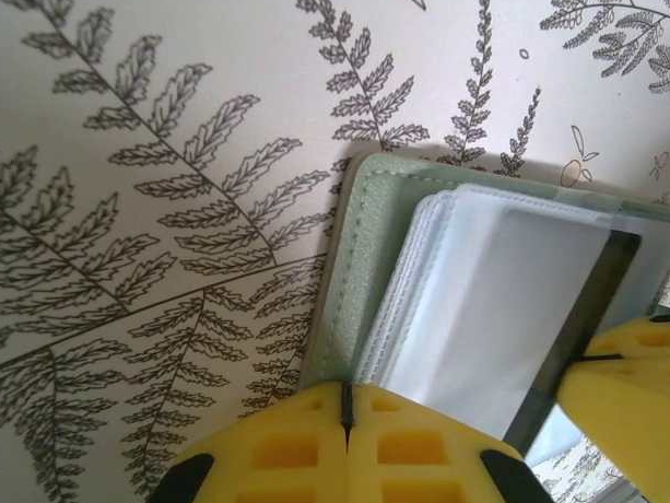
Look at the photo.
distance camera the spot at (477, 304)
(1) 3.6 cm (2) 6.2 cm (3) 10.5 cm

3

Camera-to-spot at (449, 81) range?
(1) 5.1 cm (2) 8.1 cm

2

Estimate the camera's range to the spot at (642, 285).
(1) 15.9 cm (2) 9.6 cm (3) 5.8 cm (4) 26.3 cm

1

How much distance separates the camera from the spot at (332, 173)?
(1) 7.5 cm (2) 15.9 cm

1

The spot at (573, 421) is how far from the camera?
(1) 12.8 cm (2) 26.0 cm (3) 9.0 cm (4) 18.3 cm

1

Could you estimate how far the spot at (82, 322) is from the camera?
(1) 10.7 cm (2) 3.7 cm (3) 6.3 cm

3

What's the depth to the spot at (533, 384)?
(1) 13.7 cm (2) 6.4 cm (3) 3.0 cm (4) 29.1 cm

1

